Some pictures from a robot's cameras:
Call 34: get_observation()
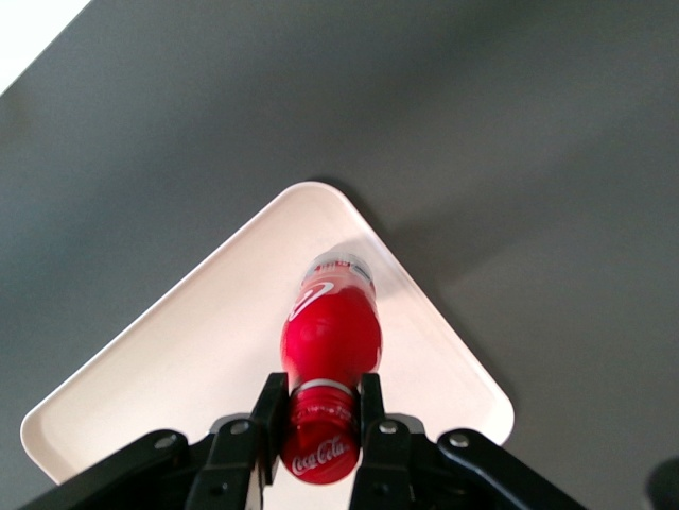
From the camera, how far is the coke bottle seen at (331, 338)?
0.176 m
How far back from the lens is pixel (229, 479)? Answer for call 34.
0.086 m
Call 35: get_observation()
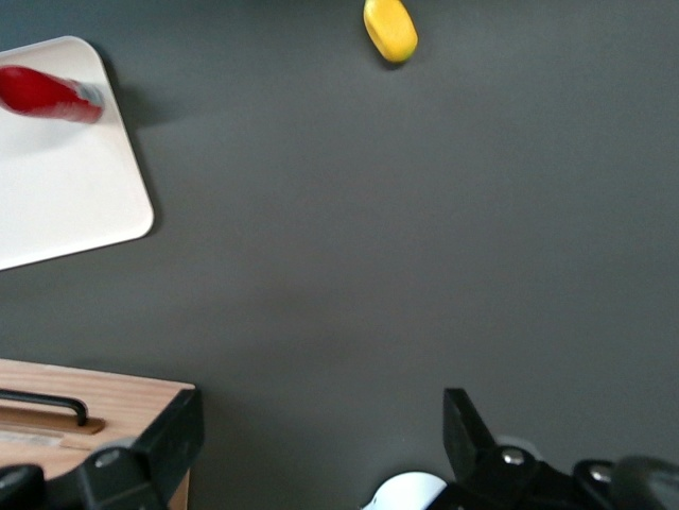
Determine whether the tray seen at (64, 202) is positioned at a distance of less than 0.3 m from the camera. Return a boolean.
false
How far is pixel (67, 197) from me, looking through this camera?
0.559 m
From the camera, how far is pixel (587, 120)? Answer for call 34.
0.284 m
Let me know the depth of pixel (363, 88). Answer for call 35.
0.538 m
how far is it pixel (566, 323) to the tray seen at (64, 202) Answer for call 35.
0.747 m
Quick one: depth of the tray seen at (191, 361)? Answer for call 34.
0.341 m
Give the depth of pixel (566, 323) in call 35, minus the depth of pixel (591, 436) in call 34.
0.288 m
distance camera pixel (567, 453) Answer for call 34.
0.332 m
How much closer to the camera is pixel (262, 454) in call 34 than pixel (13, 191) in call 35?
0.441 m
